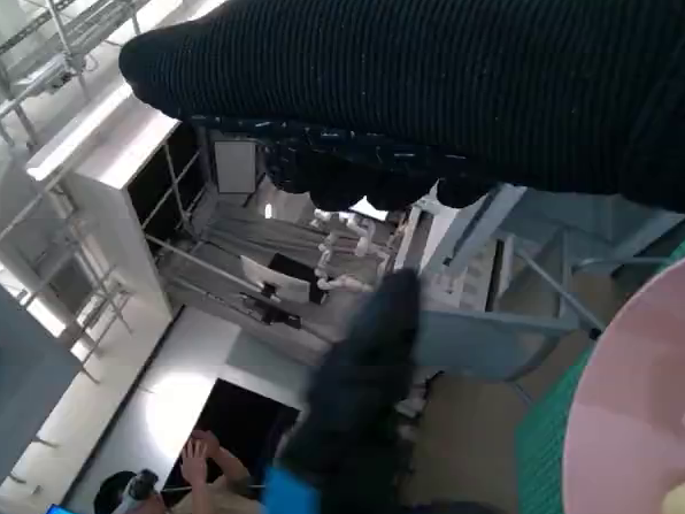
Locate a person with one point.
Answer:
[193,482]

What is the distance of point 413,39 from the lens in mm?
73

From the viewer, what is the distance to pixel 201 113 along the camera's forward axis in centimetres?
8.8

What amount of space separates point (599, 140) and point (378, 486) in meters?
0.138

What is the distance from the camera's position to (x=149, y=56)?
8.6cm

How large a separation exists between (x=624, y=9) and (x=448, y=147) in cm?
2.9

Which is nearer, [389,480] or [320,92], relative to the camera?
[320,92]

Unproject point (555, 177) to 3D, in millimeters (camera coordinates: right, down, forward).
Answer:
(34, -13, 73)

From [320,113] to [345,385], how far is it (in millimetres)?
101

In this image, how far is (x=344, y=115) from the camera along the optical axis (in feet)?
0.262

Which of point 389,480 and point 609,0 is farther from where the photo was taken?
point 389,480

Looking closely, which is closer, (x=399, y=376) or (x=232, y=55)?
(x=232, y=55)

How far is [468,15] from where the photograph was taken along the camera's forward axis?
0.070 meters

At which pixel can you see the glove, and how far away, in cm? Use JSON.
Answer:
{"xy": [454, 73], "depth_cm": 7.2}

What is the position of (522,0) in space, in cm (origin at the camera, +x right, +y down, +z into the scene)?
(2.6, -3.8, 6.8)

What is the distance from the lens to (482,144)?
75 millimetres

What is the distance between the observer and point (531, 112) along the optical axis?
7.0 centimetres

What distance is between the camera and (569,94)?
67 millimetres

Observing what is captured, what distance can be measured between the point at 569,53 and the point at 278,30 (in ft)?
0.151
